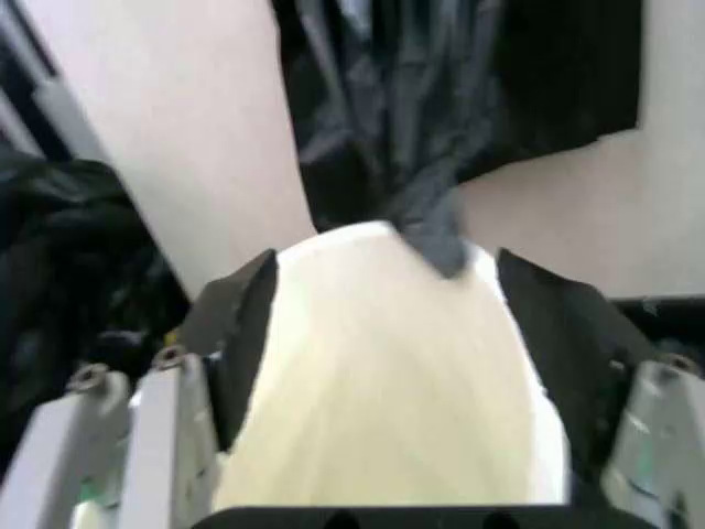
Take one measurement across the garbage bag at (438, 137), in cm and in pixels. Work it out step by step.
Physical span ≈ 30.0 cm
Endpoints: (295, 137), (597, 137)
Span in pixels = 597 - 295 = 302 px
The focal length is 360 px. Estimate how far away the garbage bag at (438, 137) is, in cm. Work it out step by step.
Depth = focal length × physical span / span in pixels = 360 × 30.0 / 302 = 35.8 cm
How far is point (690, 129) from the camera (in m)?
0.31
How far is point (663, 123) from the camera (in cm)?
31.3
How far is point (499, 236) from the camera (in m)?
0.42
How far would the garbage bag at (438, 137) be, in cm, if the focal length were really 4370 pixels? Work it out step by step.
Depth = focal length × physical span / span in pixels = 4370 × 30.0 / 302 = 434.1 cm
